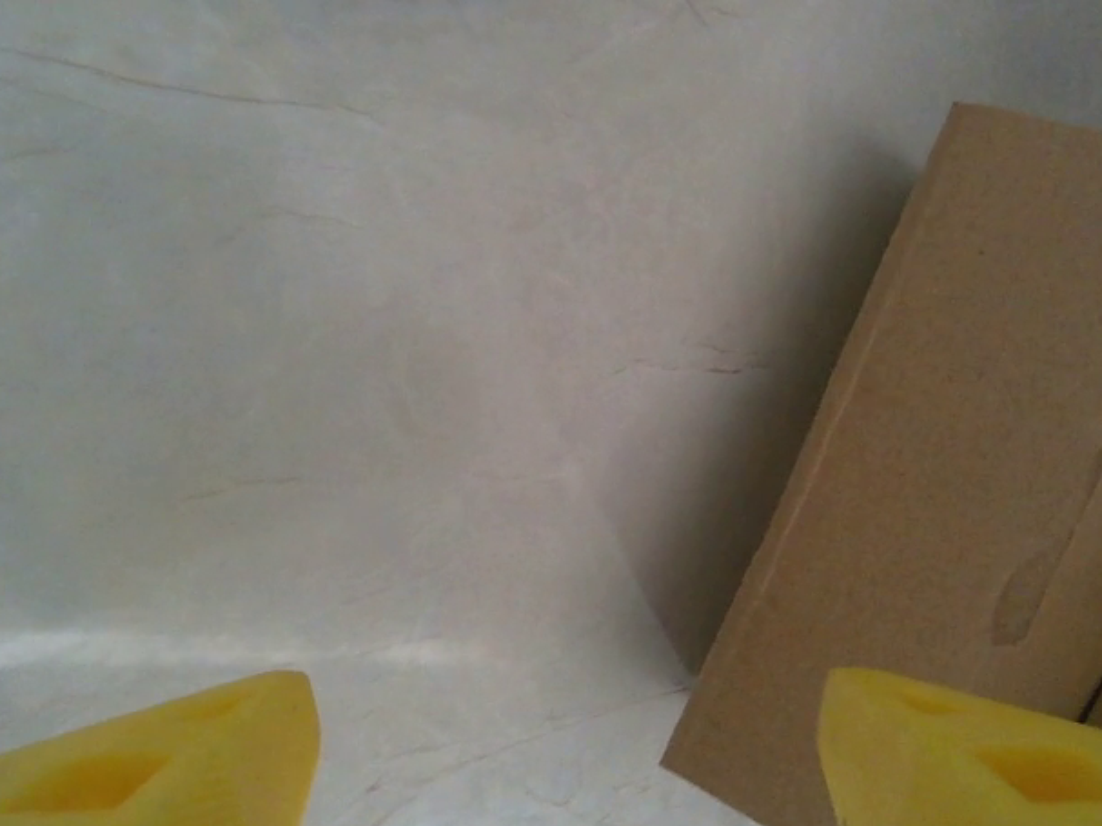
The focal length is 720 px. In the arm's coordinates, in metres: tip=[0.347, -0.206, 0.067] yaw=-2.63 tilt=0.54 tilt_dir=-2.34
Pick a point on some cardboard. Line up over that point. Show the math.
Cardboard: pixel (961, 534)
Where the gripper would land: (437, 562)
Error right in the image: about 0.083 m
Error up in the image: about 0.005 m
Image right, in the arm's axes = (cos(yaw), sin(yaw)) = (cos(-2.63), sin(-2.63)) = (-0.872, -0.490)
Image up, in the arm's axes = (-sin(yaw), cos(yaw)) = (0.490, -0.872)
Move = error right * image right + error up * image up = 0.083 * (-0.872, -0.490) + 0.005 * (0.490, -0.872) = (-0.070, -0.045) m
Target = tip + move = (0.347, -0.206) + (-0.070, -0.045) = (0.277, -0.251) m
Distance to move = sqrt((-0.070)^2 + (-0.045)^2) = 0.083 m
Lined up to begin with (within 0.02 m)? 0.083 >= 0.02, so no
